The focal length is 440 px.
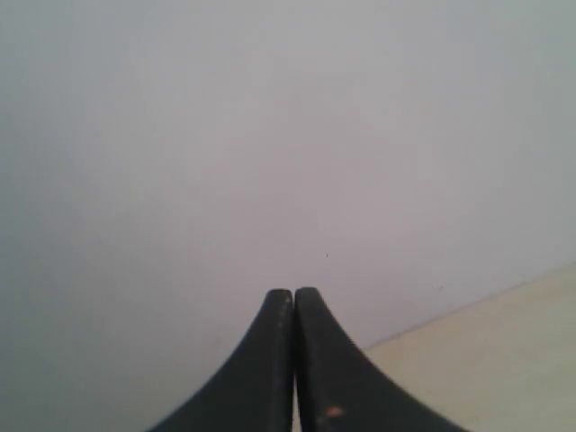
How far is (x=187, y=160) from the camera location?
54.3cm

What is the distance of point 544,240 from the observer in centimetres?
52.7

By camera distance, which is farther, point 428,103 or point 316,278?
point 316,278

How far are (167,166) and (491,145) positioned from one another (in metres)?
0.375

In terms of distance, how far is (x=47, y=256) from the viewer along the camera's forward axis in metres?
0.652

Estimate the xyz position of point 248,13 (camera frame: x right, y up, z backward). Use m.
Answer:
(-0.038, 0.187, -0.453)

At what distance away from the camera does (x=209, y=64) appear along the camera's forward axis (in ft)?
1.582

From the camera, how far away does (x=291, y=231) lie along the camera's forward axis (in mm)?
571

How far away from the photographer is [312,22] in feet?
1.470

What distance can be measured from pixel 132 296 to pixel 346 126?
1.353 feet

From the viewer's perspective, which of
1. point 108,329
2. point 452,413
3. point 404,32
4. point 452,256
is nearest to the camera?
point 404,32

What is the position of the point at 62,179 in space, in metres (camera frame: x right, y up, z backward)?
(-0.291, 0.024, -0.581)

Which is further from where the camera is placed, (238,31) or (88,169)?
(88,169)

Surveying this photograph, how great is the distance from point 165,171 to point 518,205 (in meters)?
0.420

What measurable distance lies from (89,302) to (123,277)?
0.087 metres

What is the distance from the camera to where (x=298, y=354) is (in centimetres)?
10.0

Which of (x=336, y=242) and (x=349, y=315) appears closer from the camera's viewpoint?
(x=336, y=242)

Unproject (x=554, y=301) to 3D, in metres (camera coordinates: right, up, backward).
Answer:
(0.317, -0.122, -0.530)

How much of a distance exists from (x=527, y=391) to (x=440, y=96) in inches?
12.48

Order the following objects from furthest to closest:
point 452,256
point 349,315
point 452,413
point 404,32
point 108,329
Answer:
point 108,329, point 349,315, point 452,256, point 452,413, point 404,32

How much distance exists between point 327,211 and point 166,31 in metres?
0.274

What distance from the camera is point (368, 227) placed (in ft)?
1.810

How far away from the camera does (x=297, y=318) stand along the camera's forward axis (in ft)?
0.325
